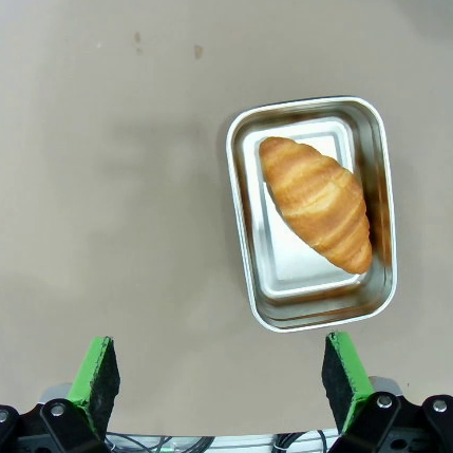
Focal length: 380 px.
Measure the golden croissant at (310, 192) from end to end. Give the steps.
Real span ≈ 12.7 cm
Endpoints: (259, 147), (370, 244)
Span in pixels = √((370 − 259)² + (244 − 147)²) = 147 px
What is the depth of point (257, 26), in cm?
31.1
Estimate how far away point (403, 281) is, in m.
0.35
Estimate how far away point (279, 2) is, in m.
0.30
